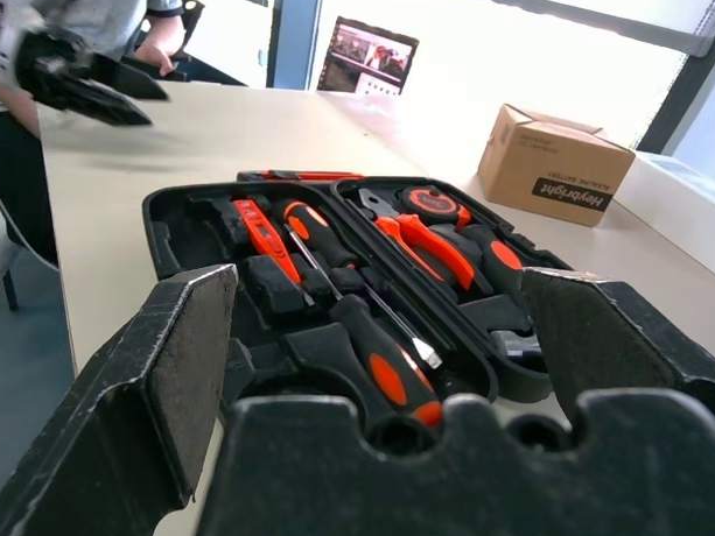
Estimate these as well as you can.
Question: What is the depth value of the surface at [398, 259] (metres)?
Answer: Roughly 0.310 metres from the viewpoint.

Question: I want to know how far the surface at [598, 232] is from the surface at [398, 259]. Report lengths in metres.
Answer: I get 0.339 metres.

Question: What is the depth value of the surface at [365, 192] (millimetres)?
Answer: Roughly 399 millimetres from the viewpoint.

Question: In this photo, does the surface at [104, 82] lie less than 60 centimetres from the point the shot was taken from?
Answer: Yes

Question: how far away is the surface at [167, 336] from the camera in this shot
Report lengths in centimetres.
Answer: About 6.5 centimetres from the camera.

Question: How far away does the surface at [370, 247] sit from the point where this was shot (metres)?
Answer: Roughly 0.317 metres.

